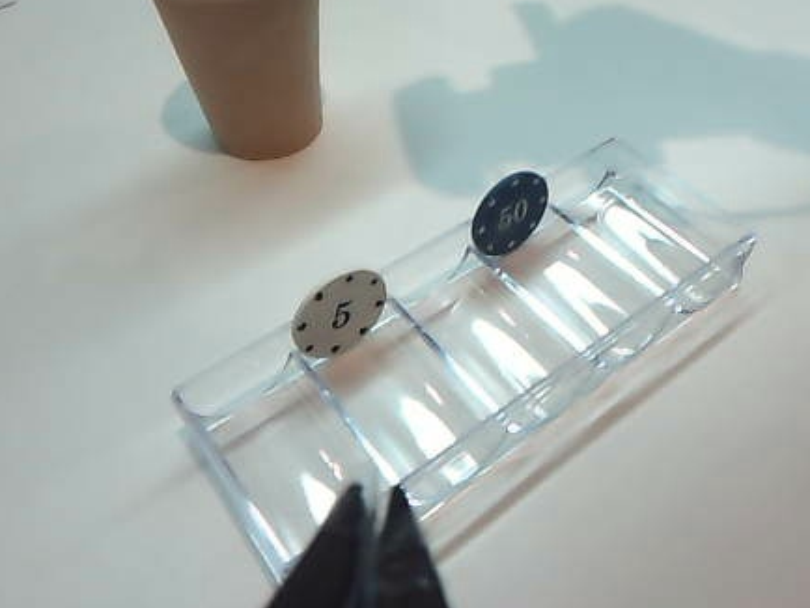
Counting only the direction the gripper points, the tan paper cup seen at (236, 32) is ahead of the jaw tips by 26.0 centimeters.
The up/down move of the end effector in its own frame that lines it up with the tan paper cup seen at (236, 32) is 3.3 centimeters down.
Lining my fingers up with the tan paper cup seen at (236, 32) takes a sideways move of 8.1 centimeters left.
